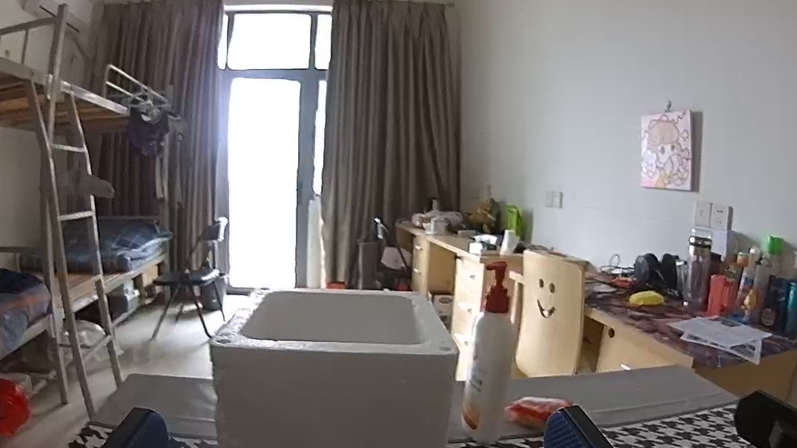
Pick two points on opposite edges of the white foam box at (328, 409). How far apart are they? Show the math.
Actual size: about 16.6 cm
Opposite edges: (216, 409), (449, 409)
Size in pixels = 449 - 216 = 233 px
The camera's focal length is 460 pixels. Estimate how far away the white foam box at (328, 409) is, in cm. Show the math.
Distance = focal length * actual size / size in pixels = 460 * 16.6 / 233 = 32.8 cm
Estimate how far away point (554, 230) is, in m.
2.347
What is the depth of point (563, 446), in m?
0.097
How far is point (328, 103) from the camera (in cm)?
371.0
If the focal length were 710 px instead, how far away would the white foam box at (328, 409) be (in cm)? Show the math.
Distance = focal length * actual size / size in pixels = 710 * 16.6 / 233 = 50.6 cm
